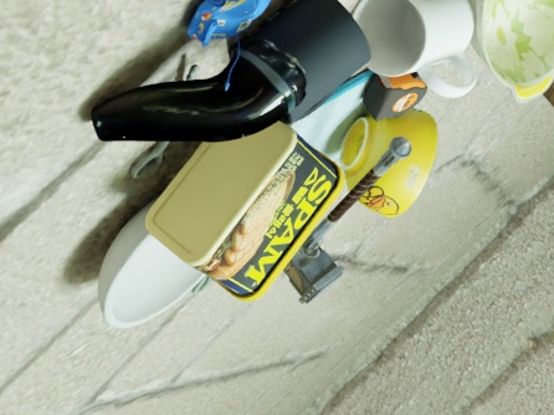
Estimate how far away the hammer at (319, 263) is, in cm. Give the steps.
Edge pixels: (410, 144), (297, 292)
Physical size across the line of sight ≈ 18.6 cm
Size in the image = √((410 - 297)² + (292 - 144)²) = 186 px
Focal length ≈ 1140 px
Distance from the camera = focal length × physical size / size in the image = 1140 × 18.6 / 186 = 114.0 cm
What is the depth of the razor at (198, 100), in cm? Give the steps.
Edge pixels: (99, 139), (299, 68)
Physical size across the line of sight ≈ 14.1 cm
Size in the image = √((299 - 99)² + (139 - 68)²) = 212 px
Distance from the camera = focal length × physical size / size in the image = 1140 × 14.1 / 212 = 75.8 cm
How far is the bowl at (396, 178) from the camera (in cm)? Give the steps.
Edge pixels: (391, 118), (391, 217)
Physical size across the line of sight ≈ 10.3 cm
Size in the image = 217 - 118 = 99 px
Distance from the camera = focal length × physical size / size in the image = 1140 × 10.3 / 99 = 118.6 cm
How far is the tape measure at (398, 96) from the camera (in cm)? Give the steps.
Edge pixels: (362, 95), (425, 95)
Physical size across the line of sight ≈ 6.3 cm
Size in the image = 425 - 362 = 63 px
Distance from the camera = focal length × physical size / size in the image = 1140 × 6.3 / 63 = 114.0 cm
